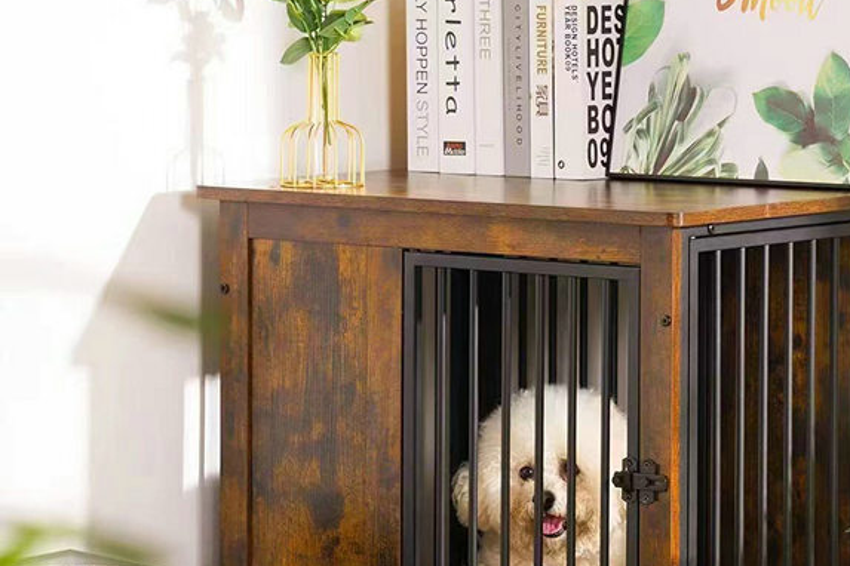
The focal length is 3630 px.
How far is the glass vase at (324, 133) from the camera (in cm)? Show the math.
Edges: (322, 55), (322, 190)
Actual size ≈ 19.9 cm
Apparent size = 190 - 55 = 135 px
Distance from the camera = focal length · actual size / apparent size = 3630 · 19.9 / 135 = 535.1 cm
